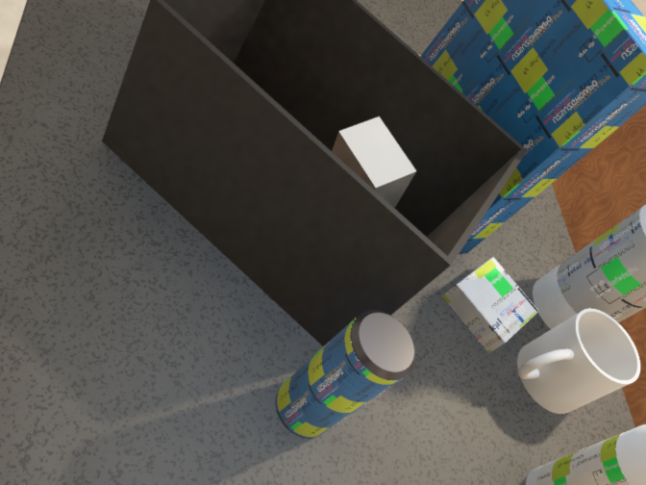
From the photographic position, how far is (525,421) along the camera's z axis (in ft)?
2.212

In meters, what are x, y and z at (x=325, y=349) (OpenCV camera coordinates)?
(0.002, 0.079, 0.490)

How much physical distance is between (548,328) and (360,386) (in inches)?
15.20

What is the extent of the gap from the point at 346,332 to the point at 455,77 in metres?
0.360

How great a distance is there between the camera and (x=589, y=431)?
71.1cm

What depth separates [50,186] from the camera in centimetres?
55.8

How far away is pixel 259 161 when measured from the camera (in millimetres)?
524

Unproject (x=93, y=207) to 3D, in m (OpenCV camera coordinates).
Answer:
(-0.201, -0.031, 0.567)

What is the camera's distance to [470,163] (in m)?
0.655

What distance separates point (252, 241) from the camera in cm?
57.8

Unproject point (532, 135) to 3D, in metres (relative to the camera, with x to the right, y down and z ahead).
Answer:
(0.197, -0.101, 0.634)

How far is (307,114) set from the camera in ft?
2.367

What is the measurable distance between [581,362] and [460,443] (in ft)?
0.464

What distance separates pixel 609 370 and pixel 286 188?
411mm

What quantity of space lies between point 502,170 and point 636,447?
0.256 metres

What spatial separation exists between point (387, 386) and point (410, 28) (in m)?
0.696

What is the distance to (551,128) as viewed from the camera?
617 millimetres

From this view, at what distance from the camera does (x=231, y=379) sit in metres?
0.541
